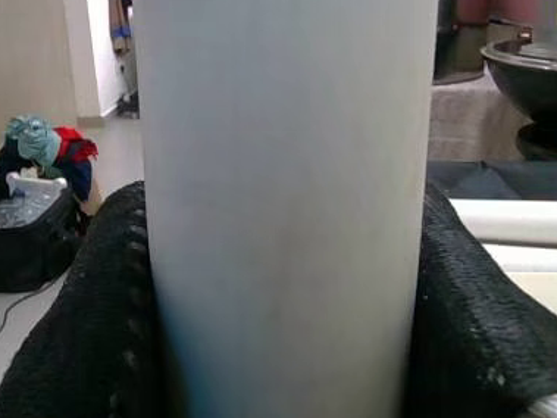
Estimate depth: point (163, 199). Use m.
The distance from the camera to point (163, 199) is 0.064 m.

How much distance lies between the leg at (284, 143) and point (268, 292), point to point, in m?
Measured point to point, the leg at (284, 143) and point (268, 292) are 0.015 m apart.

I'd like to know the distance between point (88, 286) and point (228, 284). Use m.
The Euclidean distance from point (88, 286) to point (228, 284) measures 0.017 m.

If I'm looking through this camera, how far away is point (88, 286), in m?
The scene depth at point (88, 286) is 0.067 m.

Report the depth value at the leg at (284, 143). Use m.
Measured from the camera, the leg at (284, 143) is 0.058 m away.

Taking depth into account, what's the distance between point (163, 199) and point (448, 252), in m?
The vector from point (163, 199) to point (448, 252) has a length of 0.034 m.

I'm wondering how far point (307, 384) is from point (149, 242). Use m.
Point (307, 384) lies at a distance from point (149, 242) of about 0.026 m.

